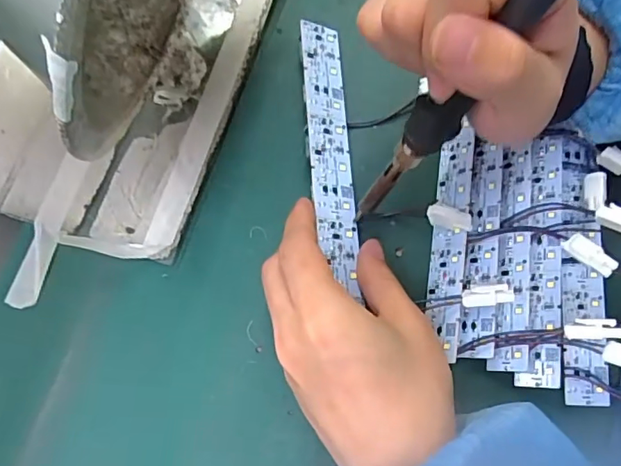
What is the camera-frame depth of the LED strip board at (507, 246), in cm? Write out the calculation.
Edge pixels: (510, 150), (507, 371)
True span across the view ~ 12.3 cm
Span in pixels = sqrt((510 - 507)**2 + (371 - 150)**2) = 221 px
Focal length ~ 530 px
Depth = focal length * true span / span in pixels = 530 * 12.3 / 221 = 29.5 cm
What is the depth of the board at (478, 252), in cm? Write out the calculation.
Edge pixels: (491, 144), (476, 358)
True span across the view ~ 11.8 cm
Span in pixels = sqrt((491 - 476)**2 + (358 - 144)**2) = 215 px
Depth = focal length * true span / span in pixels = 530 * 11.8 / 215 = 29.1 cm
